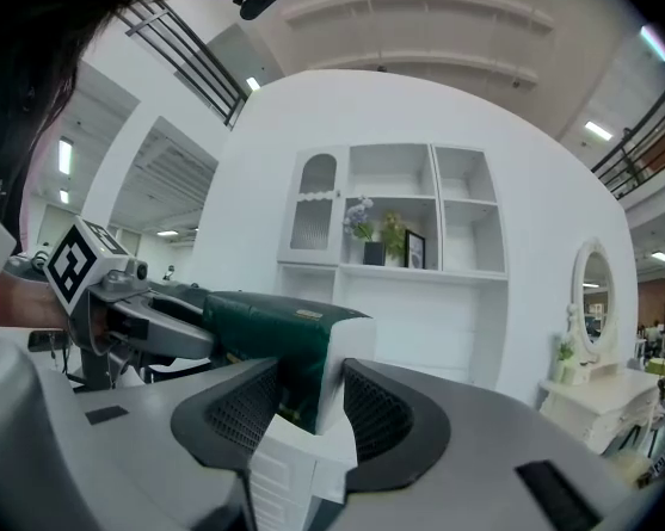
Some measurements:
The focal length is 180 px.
From this vantage point, how far off is point (194,271)? A rough figure will do.
The depth is 1.34m.
From where this photo was taken, how far away is point (443,208)? A rough figure will do.
Estimated at 0.68m.
Is point (389,106) or point (301,196) the nearer one?
Pretty sure it's point (301,196).
Estimate depth: point (431,220). A rough figure will do.
It's 0.77m away.
Camera-to-point (236,399) range? A rough figure will do.
It's about 0.06m away.
Checking: how far is point (227,241) from point (389,106)? A rough figure will do.
About 1.69m.
What's the z-distance of point (227,241) from the camera? A rough figure will do.
Roughly 1.28m.
